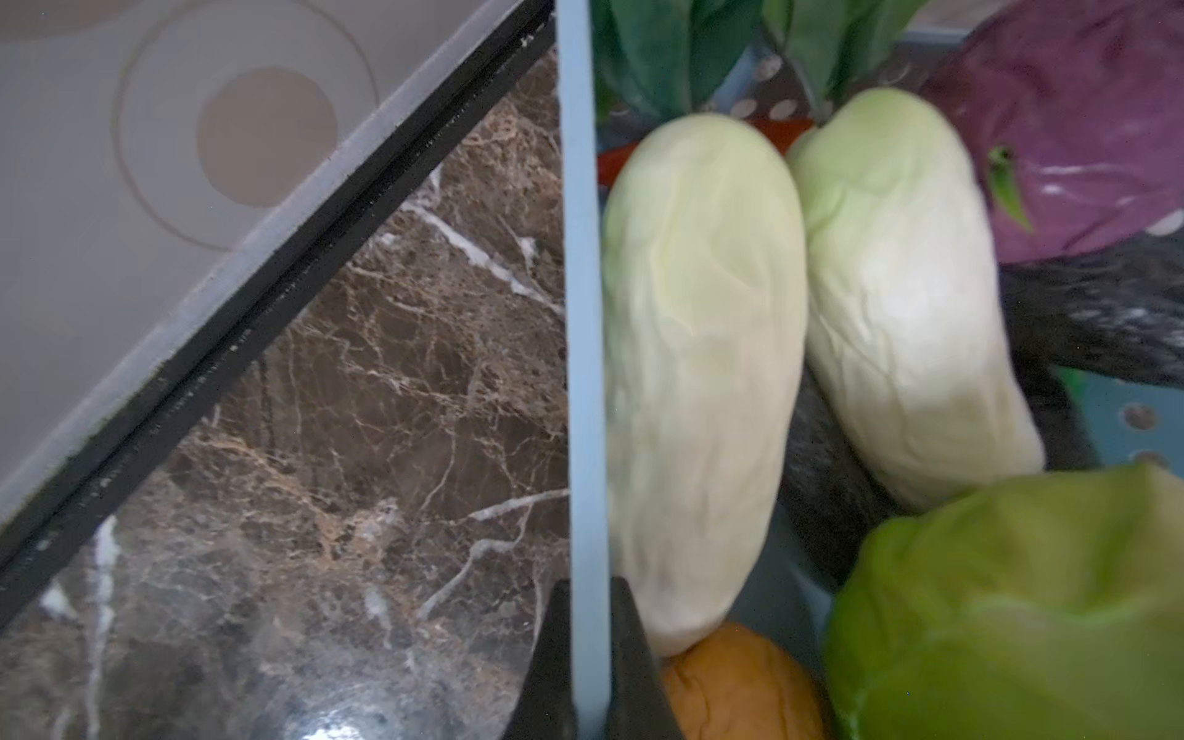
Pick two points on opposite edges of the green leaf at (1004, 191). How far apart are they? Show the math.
Real span ≈ 1.7 cm
Endpoints: (992, 149), (1013, 220)
Span in pixels = √((1013 - 992)² + (220 - 149)²) = 74 px
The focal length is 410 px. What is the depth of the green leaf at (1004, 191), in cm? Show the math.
Depth = focal length · real span / span in pixels = 410 · 1.7 / 74 = 9.4 cm
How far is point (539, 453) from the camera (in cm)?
15.0
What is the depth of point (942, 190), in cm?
9.0
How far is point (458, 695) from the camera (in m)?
0.137
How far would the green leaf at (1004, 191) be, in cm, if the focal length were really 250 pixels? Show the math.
Depth = focal length · real span / span in pixels = 250 · 1.7 / 74 = 5.7 cm
